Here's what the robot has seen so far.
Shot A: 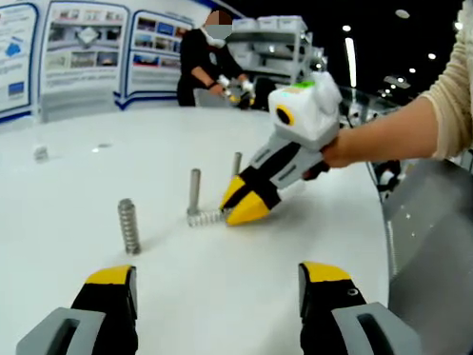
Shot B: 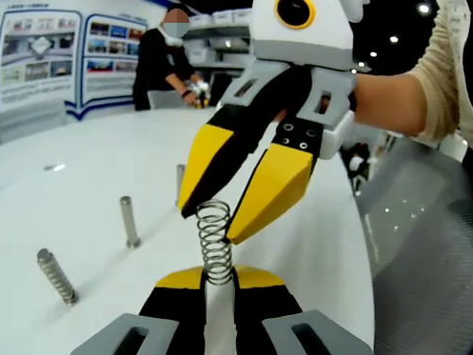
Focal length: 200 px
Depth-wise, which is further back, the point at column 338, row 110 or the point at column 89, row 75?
point at column 89, row 75
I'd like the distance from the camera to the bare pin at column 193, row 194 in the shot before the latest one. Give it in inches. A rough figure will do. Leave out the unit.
9
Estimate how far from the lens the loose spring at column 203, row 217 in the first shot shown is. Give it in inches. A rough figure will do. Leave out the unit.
9
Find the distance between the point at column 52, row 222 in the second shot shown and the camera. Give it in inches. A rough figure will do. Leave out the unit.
7
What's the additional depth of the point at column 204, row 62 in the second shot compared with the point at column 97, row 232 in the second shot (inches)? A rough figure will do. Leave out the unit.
88
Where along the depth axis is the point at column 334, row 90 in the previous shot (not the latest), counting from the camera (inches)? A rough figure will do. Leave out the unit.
7
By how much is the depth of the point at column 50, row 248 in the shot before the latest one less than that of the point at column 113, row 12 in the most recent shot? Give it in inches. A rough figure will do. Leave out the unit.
51
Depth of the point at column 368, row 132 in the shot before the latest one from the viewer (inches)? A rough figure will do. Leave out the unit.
9
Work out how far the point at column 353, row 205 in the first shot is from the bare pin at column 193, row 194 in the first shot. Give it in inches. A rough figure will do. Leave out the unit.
11
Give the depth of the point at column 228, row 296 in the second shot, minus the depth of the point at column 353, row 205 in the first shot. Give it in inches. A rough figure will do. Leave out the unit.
-7
